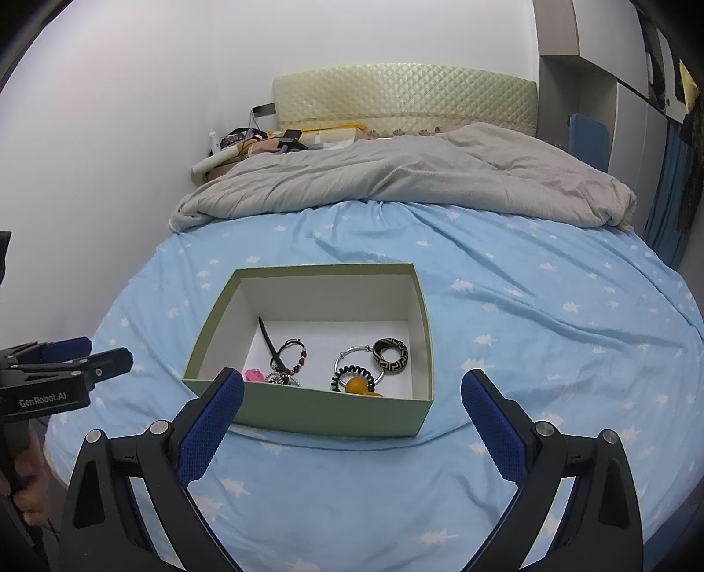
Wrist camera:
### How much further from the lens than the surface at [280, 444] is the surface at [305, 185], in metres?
0.424

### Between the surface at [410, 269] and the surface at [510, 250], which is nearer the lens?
surface at [410, 269]

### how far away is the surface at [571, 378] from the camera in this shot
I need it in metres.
0.269

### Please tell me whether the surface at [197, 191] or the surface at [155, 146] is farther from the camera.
surface at [155, 146]

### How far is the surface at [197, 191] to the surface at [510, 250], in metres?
0.926

